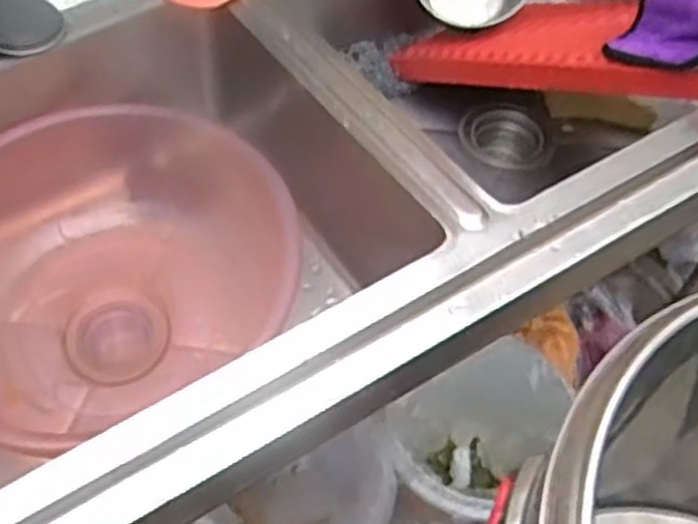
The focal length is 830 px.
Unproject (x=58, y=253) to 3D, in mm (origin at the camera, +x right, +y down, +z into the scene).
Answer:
(-332, -10, 911)

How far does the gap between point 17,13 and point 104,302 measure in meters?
0.321

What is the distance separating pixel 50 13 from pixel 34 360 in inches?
14.18

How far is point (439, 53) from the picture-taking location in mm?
1026

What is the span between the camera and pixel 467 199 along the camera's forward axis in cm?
71.3

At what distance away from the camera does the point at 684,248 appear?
1.339 m

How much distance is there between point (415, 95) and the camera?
1.071 metres

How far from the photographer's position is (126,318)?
88.7 cm

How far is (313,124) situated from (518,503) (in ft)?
1.373

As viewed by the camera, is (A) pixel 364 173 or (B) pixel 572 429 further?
(A) pixel 364 173

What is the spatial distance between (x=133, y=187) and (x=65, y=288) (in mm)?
149

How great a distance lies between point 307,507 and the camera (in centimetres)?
124.7

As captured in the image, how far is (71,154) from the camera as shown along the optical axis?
3.032 ft

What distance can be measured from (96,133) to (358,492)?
549mm

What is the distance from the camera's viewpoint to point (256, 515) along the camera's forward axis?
1.202 m

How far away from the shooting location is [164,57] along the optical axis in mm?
932

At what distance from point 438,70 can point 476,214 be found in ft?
1.225

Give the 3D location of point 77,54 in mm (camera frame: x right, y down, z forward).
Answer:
(-294, -224, 856)

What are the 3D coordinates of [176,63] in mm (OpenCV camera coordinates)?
(-203, -232, 945)
